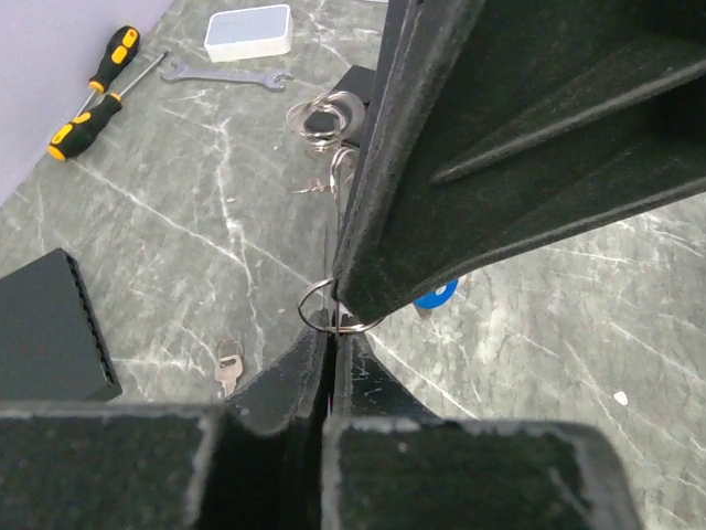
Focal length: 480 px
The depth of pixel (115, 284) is 45.2 centimetres.
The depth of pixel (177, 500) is 3.0 centimetres.
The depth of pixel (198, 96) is 57.0 centimetres.
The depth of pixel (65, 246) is 48.3 centimetres.
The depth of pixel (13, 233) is 50.1 centimetres.
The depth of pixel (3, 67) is 50.2 centimetres.
